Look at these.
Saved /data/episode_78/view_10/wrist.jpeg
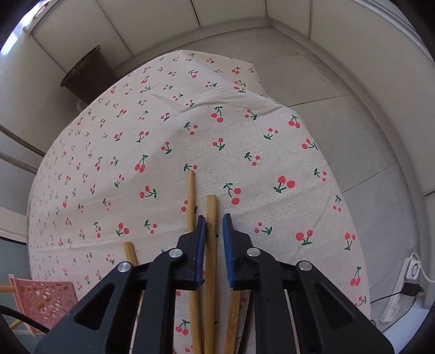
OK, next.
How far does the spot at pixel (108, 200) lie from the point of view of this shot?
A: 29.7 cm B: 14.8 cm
B: 14.8 cm
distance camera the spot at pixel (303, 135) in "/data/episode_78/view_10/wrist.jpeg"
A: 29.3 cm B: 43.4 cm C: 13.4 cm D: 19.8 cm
C: 13.4 cm
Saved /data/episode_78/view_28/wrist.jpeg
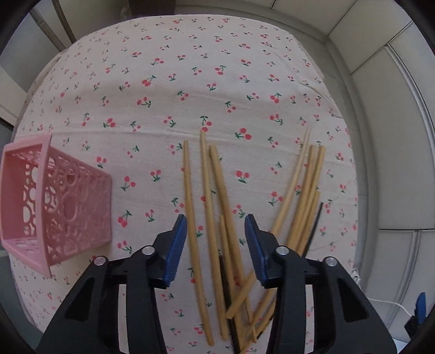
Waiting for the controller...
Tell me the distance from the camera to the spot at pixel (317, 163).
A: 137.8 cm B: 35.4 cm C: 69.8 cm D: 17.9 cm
D: 17.9 cm
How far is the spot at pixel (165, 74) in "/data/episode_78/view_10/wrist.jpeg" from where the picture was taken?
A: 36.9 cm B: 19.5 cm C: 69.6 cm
B: 19.5 cm
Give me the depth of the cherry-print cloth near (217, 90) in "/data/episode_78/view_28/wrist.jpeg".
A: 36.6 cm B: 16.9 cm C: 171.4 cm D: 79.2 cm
B: 16.9 cm
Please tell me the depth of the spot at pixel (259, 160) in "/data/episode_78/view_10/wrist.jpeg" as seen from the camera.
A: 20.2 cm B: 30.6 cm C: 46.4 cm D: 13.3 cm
D: 13.3 cm
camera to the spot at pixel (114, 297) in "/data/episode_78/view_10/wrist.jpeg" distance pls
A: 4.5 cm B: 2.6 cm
A: 4.5 cm
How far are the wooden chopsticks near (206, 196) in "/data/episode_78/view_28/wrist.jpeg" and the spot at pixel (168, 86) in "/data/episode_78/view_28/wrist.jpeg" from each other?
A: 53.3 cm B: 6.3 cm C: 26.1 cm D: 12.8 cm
D: 12.8 cm
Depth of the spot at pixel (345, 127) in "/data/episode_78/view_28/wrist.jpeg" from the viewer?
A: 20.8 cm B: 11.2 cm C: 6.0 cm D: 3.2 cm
A: 20.8 cm
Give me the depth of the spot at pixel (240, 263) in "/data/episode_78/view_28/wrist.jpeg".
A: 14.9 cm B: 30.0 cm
A: 14.9 cm
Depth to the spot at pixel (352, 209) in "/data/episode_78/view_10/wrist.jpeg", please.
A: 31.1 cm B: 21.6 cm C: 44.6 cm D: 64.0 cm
A: 31.1 cm
